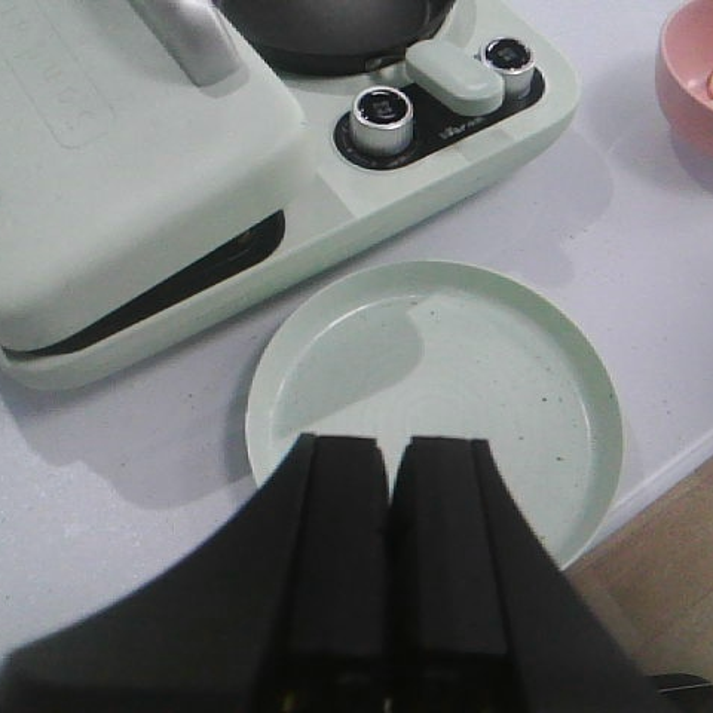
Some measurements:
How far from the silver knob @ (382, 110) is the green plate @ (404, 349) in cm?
They're about 13 cm apart.

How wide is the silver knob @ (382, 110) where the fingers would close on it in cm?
3 cm, roughly.

